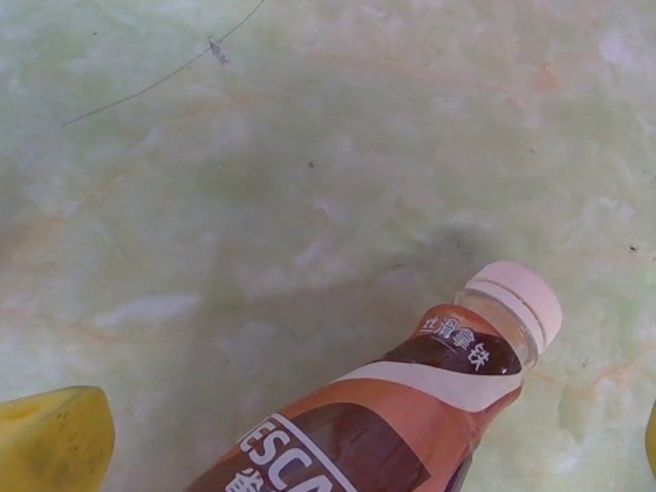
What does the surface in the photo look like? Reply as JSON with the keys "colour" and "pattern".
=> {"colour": "pale green", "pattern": "marbled"}
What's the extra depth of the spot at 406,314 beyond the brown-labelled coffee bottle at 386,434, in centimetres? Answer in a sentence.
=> The spot at 406,314 sits deeper in the scene than the brown-labelled coffee bottle at 386,434, by 5.5 cm.
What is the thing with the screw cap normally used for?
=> Holding a drink
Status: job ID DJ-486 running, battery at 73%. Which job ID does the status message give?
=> DJ-486
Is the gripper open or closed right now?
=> The gripper is open, with its yellow fingers wide apart.
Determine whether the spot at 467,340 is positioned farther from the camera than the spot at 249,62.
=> no
